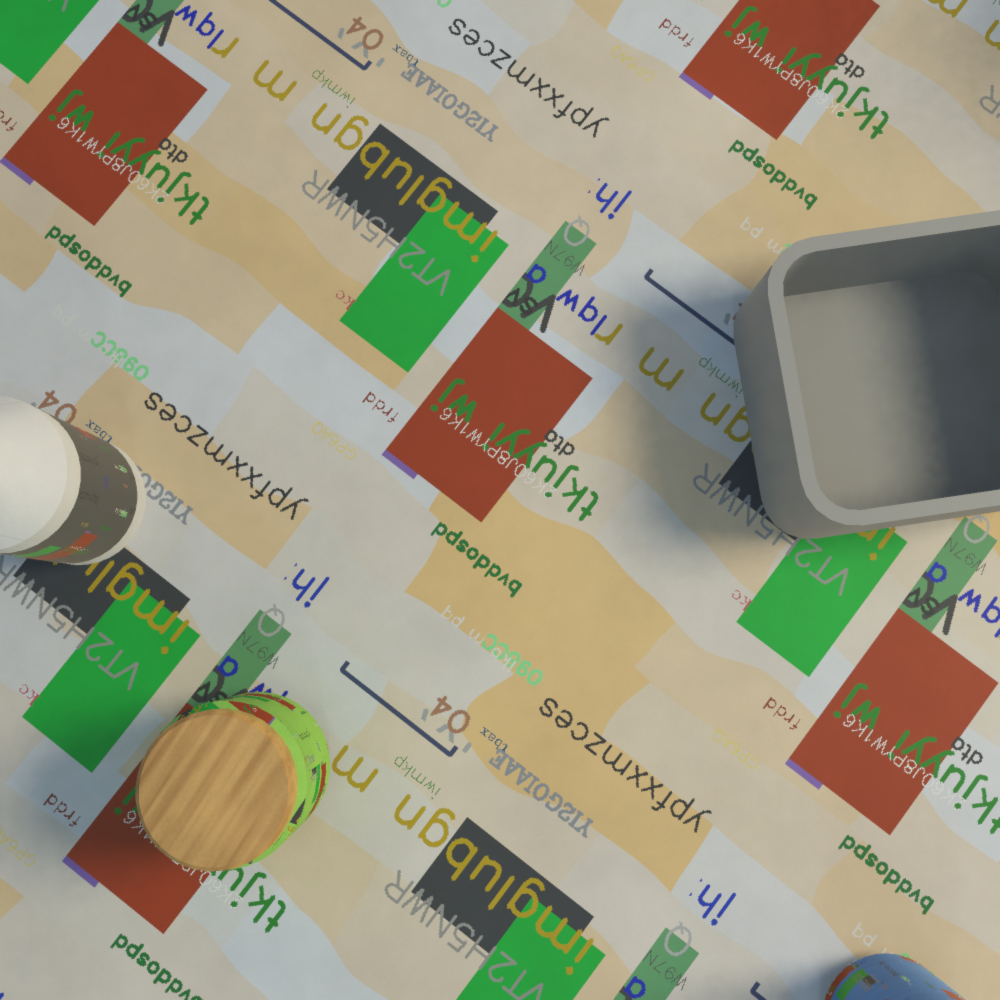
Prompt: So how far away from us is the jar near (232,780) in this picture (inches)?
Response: 20.3 in

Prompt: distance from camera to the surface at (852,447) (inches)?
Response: 24.8 in

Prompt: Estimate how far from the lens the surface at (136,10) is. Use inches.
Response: 25.9 in

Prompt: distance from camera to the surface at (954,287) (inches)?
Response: 25.2 in

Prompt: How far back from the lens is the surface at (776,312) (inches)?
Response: 21.9 in

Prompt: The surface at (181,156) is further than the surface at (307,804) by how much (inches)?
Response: 4.1 in

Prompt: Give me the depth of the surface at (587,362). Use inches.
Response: 25.1 in

